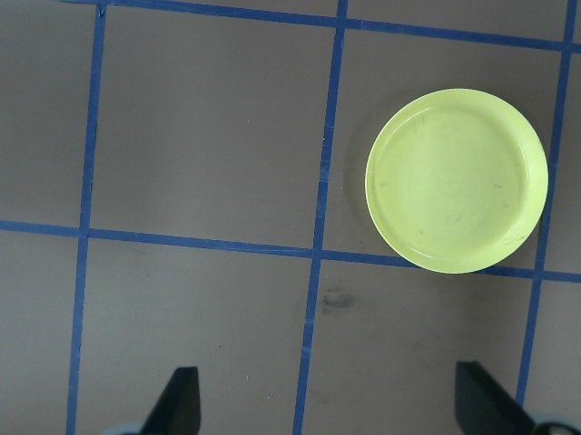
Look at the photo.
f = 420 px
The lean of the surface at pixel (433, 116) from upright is 83°.
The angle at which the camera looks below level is 86°.
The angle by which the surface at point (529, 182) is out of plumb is 67°.
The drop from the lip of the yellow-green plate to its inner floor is 1.2 centimeters.
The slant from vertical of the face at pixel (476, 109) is 61°.
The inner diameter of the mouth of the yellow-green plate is 17.5 centimeters.
